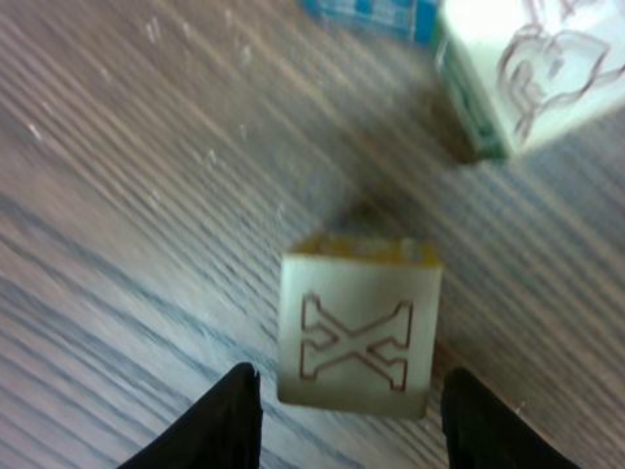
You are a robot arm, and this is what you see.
| the cream cube at (361, 284) separation from fingertips | 29 mm |
